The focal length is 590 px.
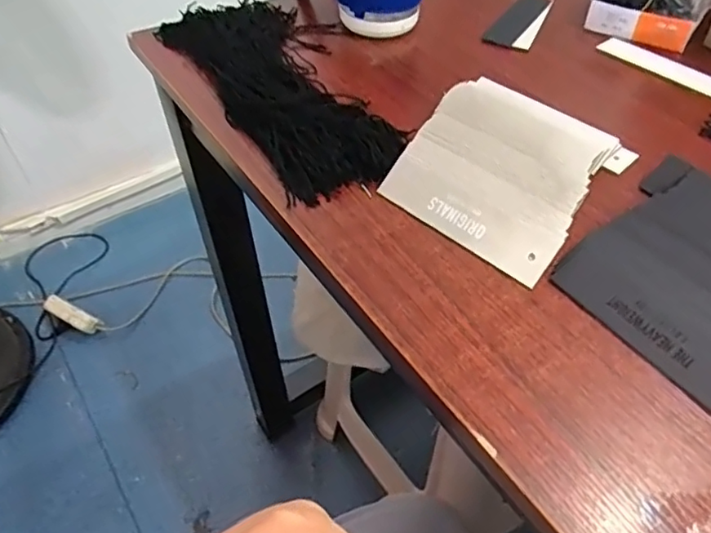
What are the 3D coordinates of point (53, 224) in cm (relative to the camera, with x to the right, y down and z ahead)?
(-71.2, -10.0, 140.7)

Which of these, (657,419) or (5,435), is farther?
(5,435)

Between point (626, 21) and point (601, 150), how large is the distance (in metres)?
0.243

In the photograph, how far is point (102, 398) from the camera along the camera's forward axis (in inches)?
45.63

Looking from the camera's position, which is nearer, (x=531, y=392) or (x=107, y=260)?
(x=531, y=392)

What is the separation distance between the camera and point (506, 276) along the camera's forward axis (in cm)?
35.0

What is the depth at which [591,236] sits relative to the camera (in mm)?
359

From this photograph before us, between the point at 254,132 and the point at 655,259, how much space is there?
0.286m

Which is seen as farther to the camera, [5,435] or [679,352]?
[5,435]

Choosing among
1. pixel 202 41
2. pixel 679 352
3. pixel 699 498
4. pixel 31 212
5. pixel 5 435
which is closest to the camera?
pixel 699 498

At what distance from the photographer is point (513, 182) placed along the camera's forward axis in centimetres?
37.8

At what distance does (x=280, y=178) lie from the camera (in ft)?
1.348

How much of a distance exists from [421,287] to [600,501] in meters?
0.144

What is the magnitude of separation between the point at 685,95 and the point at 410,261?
0.335m

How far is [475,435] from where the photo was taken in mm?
283

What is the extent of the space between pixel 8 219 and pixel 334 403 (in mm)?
885

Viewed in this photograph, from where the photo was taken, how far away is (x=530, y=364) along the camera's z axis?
0.307m

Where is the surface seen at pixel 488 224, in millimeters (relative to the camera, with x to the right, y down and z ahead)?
(84, -27, 366)

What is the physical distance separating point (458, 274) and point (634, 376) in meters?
0.110

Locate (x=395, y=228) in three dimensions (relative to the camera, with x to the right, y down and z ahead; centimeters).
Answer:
(2.6, -2.5, 38.1)

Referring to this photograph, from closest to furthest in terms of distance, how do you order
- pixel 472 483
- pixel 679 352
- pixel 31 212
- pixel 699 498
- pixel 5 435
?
pixel 699 498 < pixel 679 352 < pixel 472 483 < pixel 5 435 < pixel 31 212

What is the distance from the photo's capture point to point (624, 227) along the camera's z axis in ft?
1.169

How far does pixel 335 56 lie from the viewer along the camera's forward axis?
55.9 cm
